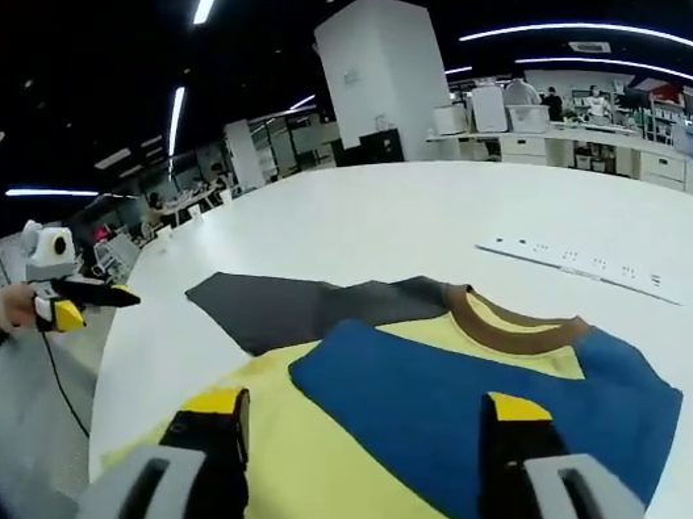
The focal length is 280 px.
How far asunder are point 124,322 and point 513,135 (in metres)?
2.352

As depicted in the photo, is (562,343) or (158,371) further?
(158,371)

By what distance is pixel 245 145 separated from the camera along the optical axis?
552.2 cm

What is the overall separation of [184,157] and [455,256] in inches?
248.47

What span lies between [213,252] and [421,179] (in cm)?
61.3

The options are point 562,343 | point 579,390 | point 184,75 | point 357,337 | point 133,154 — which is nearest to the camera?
point 579,390

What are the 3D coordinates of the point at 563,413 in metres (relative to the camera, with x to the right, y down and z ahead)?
(0.135, 0.097, 0.114)

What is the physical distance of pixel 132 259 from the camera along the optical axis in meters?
1.034

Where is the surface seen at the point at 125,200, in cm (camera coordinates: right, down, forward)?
(-461.2, -124.4, 432.4)

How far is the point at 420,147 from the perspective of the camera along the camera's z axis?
8.336 ft

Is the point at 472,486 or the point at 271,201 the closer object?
the point at 472,486

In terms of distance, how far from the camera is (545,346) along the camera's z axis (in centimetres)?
16.4

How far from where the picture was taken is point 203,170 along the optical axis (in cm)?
529.2

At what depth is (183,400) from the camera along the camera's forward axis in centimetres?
21.7

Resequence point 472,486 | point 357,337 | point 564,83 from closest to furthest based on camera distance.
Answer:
point 472,486, point 357,337, point 564,83

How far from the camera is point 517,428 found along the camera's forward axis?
66 millimetres

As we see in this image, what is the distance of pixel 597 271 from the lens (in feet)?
0.715

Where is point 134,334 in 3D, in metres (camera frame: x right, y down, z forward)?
(-0.366, 0.126, 0.362)

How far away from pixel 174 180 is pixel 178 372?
20.064ft

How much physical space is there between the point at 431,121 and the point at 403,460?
3.035m

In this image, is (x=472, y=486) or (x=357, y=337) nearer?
(x=472, y=486)

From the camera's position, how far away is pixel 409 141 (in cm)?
246.3

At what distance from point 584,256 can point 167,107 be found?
516.9 centimetres
